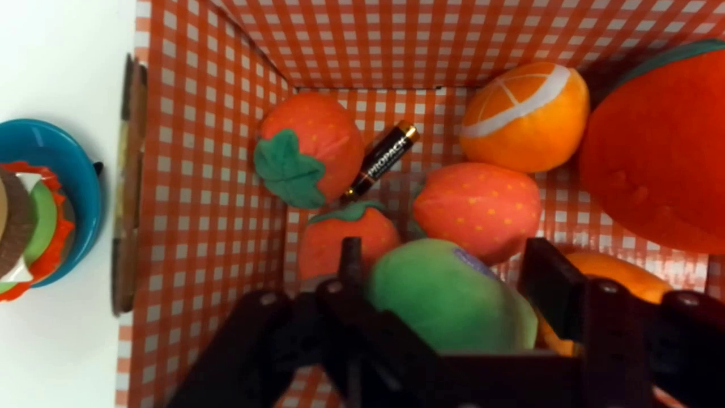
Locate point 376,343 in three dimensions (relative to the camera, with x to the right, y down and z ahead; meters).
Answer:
(0.003, 0.030, 0.091)

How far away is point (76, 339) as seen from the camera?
248 millimetres

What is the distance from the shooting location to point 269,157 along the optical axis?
177mm

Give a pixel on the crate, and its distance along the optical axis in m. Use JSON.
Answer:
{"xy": [209, 186], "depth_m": 0.164}

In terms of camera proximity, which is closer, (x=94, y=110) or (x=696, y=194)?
(x=696, y=194)

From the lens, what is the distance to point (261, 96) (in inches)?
7.75

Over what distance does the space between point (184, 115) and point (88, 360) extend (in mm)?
187

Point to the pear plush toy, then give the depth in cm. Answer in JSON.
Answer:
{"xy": [442, 300], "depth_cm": 13.3}

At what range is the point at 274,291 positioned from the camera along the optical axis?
116 millimetres

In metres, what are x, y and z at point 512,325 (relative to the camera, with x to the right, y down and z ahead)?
(0.049, 0.039, 0.136)

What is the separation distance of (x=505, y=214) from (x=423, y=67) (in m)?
0.081

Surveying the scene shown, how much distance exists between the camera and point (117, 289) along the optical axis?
0.430 ft

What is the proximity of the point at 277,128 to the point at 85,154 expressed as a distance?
0.139 meters

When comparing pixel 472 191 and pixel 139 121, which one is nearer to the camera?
pixel 139 121

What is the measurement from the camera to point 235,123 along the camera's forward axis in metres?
0.178

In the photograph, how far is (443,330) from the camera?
0.129 meters

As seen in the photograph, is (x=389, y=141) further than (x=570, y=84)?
Yes

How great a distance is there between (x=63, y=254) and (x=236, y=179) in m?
0.125

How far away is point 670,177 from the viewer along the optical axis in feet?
0.448
